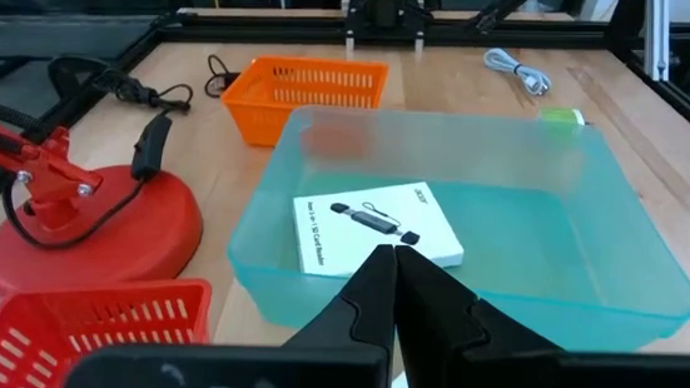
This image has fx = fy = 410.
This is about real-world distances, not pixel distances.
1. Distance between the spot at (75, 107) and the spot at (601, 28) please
75.5 cm
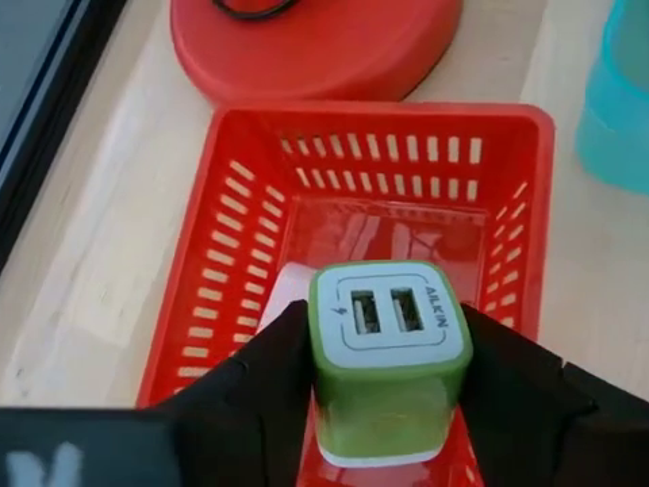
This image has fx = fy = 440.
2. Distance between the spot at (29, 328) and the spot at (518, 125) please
23.7 cm
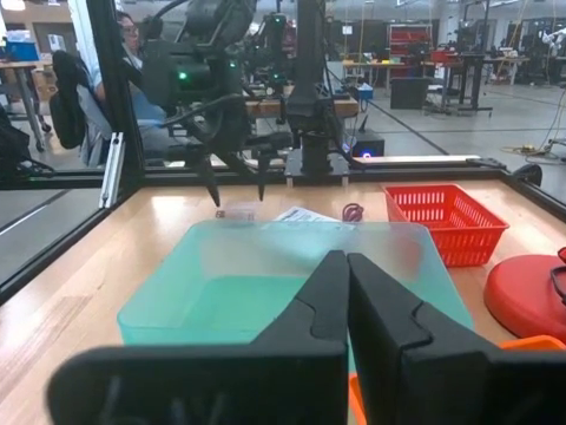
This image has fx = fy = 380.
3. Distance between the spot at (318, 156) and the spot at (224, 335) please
51.5 cm
